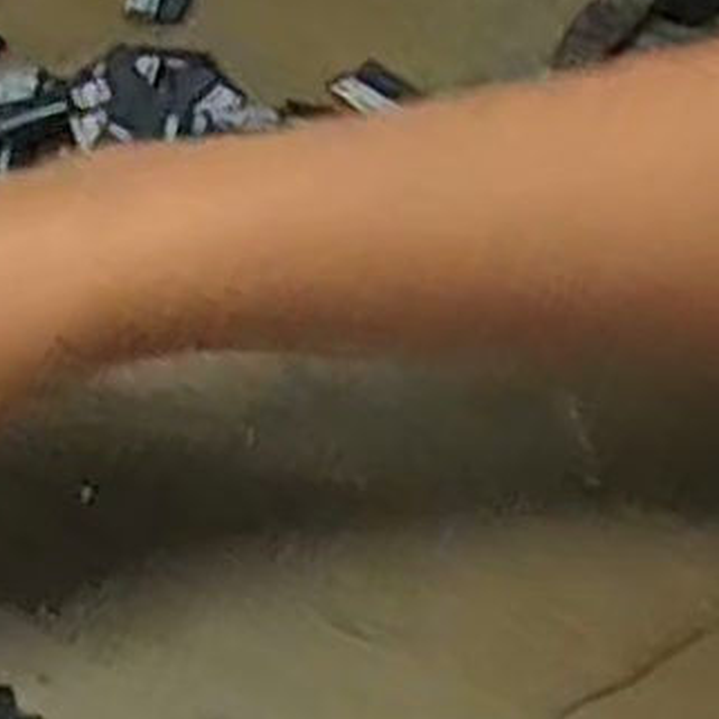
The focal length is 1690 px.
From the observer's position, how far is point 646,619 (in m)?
0.375

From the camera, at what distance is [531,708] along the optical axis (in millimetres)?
366

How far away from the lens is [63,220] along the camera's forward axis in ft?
1.038

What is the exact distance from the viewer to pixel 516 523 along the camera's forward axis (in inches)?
15.54

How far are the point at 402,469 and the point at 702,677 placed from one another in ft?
0.281

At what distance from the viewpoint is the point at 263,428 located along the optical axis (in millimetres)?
413

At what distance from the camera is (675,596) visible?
37.7 cm

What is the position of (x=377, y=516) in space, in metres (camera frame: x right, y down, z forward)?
(0.004, 0.037, 0.400)

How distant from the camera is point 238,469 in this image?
0.409 meters

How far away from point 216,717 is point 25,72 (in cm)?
21.6

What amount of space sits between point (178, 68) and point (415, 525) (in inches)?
6.42

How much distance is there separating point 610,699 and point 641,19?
0.193 m

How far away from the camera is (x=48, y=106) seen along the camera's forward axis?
0.472 m

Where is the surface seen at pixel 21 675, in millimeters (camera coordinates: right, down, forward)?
(-75, 70, 381)

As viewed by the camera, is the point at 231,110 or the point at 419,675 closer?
the point at 419,675

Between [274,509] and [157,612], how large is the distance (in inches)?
1.45

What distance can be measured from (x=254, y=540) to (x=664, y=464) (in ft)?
0.322

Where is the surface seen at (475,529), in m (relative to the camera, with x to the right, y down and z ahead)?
(0.027, 0.040, 0.394)

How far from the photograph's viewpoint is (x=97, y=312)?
1.025 feet
